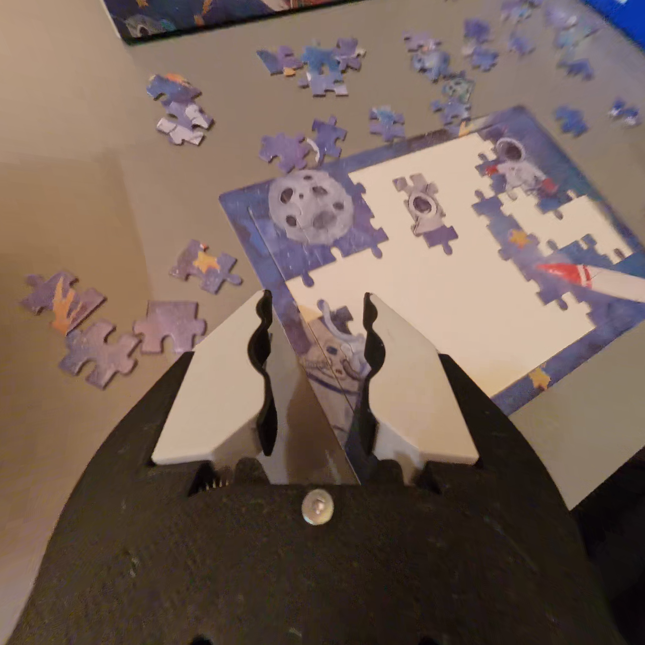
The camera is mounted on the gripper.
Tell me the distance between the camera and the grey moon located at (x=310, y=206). 0.194 m
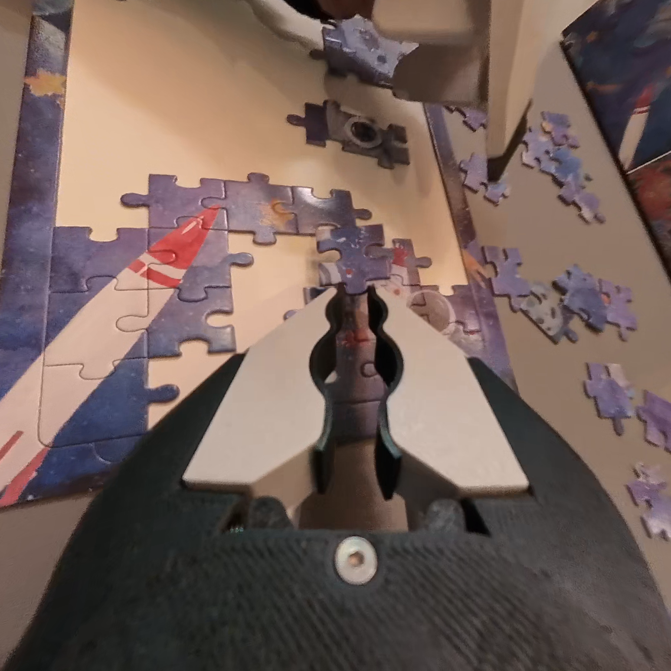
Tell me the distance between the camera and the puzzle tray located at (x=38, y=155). 0.145 m
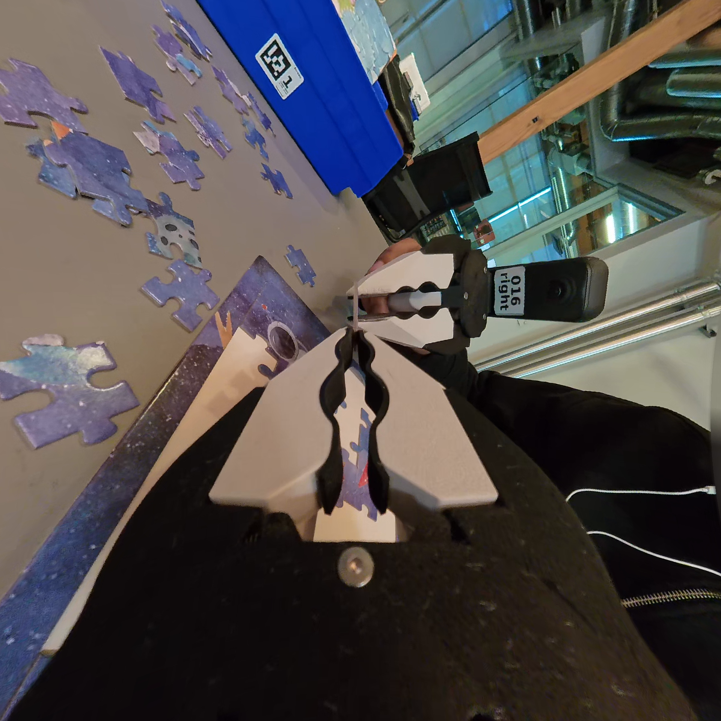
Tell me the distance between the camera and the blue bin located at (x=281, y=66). 0.304 m
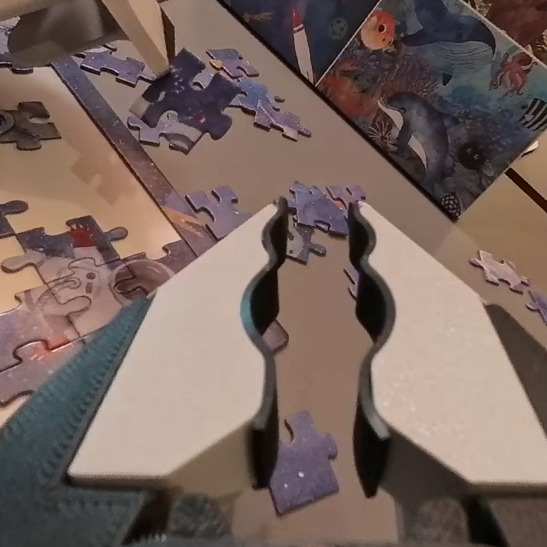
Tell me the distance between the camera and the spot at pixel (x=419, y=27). 0.324 m
